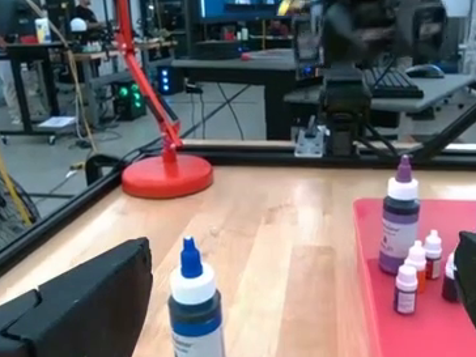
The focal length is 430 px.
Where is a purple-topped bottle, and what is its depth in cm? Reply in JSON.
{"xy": [402, 216], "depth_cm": 40.4}
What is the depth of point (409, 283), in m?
0.367
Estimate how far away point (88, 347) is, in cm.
7.4
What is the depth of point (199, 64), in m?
1.250
